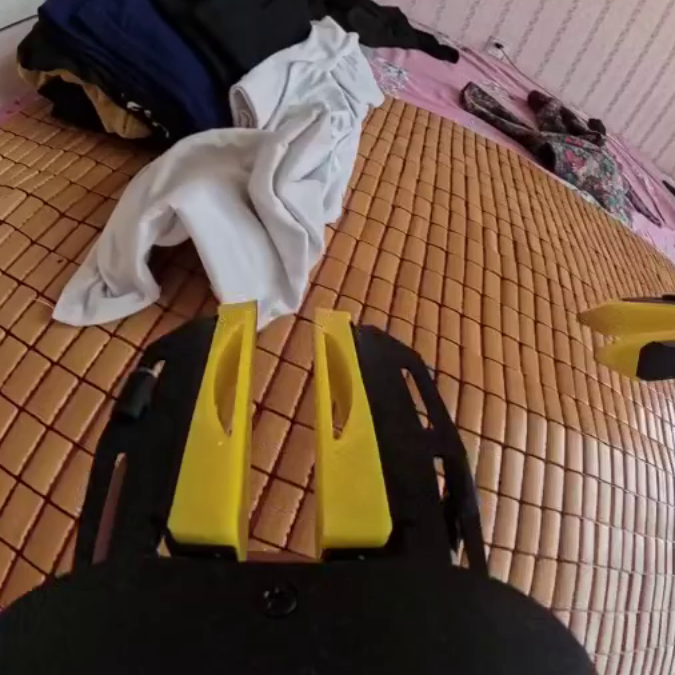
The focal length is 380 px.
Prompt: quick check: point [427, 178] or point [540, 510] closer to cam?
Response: It's point [540, 510].

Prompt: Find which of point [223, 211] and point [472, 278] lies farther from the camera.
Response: Point [472, 278] is the more distant one.

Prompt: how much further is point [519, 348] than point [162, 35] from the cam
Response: My estimate is 104 millimeters.

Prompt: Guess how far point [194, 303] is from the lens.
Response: Its depth is about 256 millimeters.

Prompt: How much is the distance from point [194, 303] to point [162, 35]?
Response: Estimated: 239 millimeters.

